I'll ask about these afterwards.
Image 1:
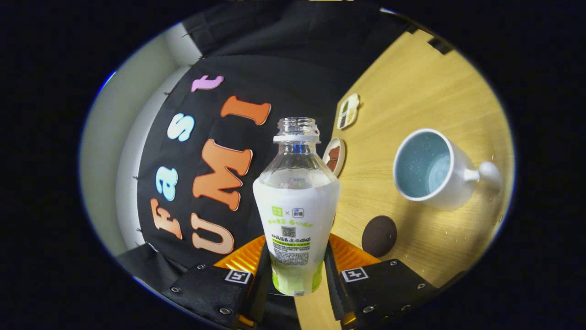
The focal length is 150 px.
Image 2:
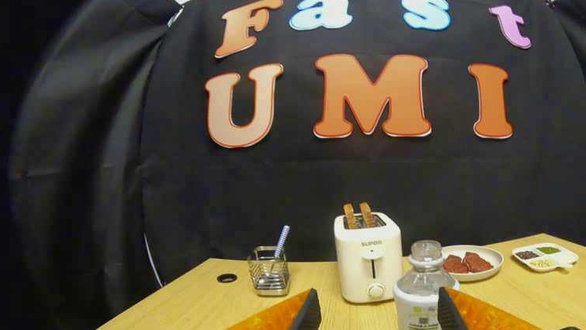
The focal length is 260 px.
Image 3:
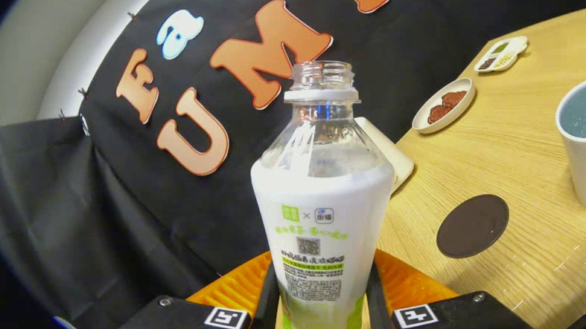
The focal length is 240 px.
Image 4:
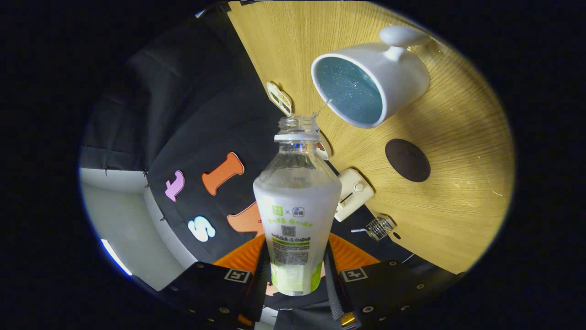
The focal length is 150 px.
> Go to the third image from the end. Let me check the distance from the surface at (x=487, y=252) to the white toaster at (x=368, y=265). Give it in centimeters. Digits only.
31.7
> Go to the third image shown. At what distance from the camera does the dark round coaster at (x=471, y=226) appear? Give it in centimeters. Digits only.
21.2
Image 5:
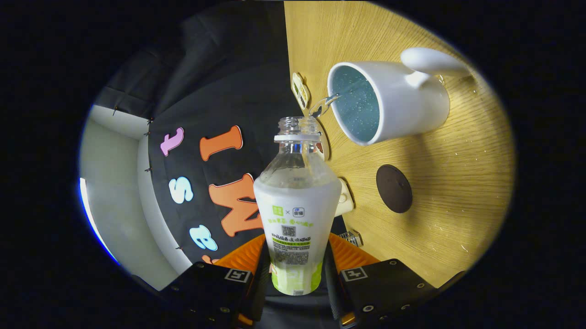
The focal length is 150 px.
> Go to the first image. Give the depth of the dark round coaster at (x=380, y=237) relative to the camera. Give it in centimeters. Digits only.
23.5
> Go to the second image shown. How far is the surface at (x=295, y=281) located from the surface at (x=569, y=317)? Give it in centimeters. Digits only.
54.9
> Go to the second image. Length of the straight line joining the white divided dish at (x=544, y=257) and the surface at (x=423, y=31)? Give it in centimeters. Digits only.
84.6
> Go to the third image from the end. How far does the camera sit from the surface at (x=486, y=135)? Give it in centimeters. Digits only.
30.1
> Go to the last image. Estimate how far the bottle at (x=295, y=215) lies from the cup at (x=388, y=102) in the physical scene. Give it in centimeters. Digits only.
9.3
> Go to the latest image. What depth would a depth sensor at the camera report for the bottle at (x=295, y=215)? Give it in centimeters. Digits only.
8.2
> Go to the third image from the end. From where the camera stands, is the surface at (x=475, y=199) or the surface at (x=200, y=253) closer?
surface at (x=475, y=199)
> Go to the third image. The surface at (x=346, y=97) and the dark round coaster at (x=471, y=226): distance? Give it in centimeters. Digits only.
24.3
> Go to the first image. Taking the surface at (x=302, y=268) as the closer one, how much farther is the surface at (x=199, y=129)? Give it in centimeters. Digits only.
59.1
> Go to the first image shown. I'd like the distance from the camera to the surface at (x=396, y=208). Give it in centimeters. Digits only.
22.7
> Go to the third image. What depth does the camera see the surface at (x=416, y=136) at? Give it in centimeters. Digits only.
50.5
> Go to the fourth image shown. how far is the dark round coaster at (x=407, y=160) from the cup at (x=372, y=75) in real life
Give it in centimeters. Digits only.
23.8
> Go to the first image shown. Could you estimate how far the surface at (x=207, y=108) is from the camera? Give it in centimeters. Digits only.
70.6
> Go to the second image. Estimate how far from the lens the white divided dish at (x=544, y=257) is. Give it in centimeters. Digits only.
31.4
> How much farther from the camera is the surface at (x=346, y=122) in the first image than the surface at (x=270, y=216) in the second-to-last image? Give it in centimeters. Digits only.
45.4
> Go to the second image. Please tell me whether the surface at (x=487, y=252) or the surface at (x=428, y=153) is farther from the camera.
surface at (x=428, y=153)
